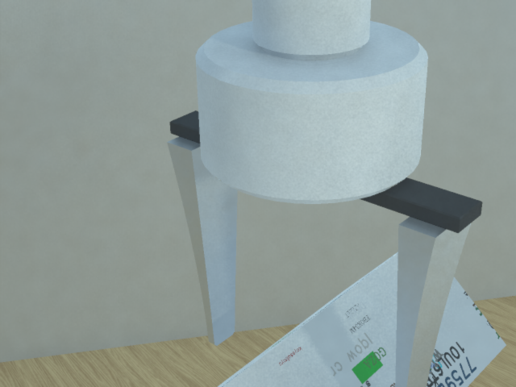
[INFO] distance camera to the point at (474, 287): 3.41m
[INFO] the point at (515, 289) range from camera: 3.49m
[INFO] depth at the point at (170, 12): 2.71m
